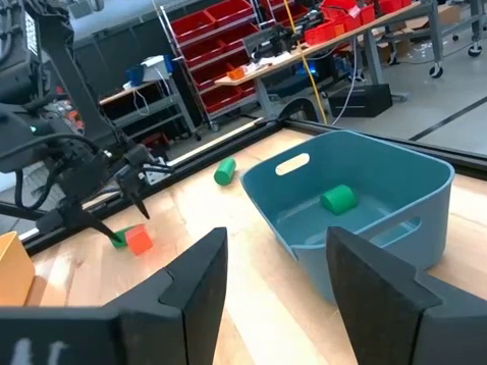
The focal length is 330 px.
Tool tip moves 0.6 meters along its heading. Still short of the green block near 338,200 afterwards? Reply YES or NO.
NO
L/R offset to the green block near 338,200 from the tips? Reply in plain English.
For the fingers to line up with the green block near 338,200, the hand should shift 0.103 meters to the right.
